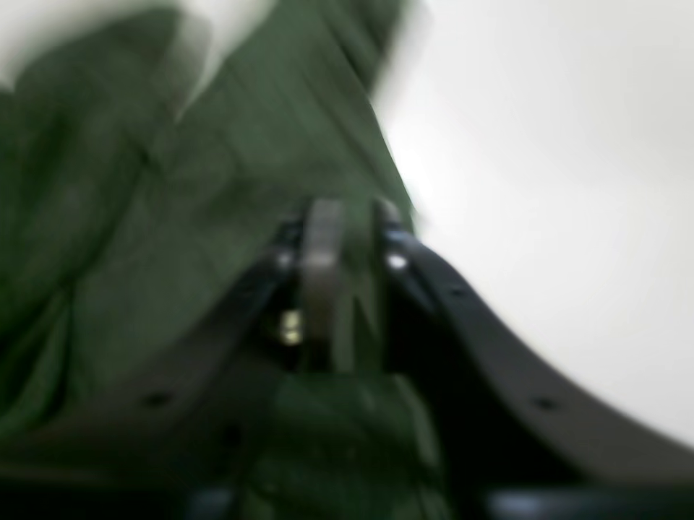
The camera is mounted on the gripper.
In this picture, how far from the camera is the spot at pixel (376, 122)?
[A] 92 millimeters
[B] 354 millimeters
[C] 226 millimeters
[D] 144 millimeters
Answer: [C] 226 millimeters
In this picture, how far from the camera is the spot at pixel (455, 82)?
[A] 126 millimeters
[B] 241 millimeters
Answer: [B] 241 millimeters
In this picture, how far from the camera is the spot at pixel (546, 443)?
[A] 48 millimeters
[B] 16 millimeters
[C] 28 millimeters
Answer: [A] 48 millimeters
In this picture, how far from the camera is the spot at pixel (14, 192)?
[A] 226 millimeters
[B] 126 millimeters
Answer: [A] 226 millimeters
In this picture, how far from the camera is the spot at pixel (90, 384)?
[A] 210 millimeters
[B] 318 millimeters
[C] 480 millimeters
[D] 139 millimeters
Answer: [A] 210 millimeters
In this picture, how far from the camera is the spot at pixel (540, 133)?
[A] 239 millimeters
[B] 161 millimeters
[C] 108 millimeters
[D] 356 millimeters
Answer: [A] 239 millimeters
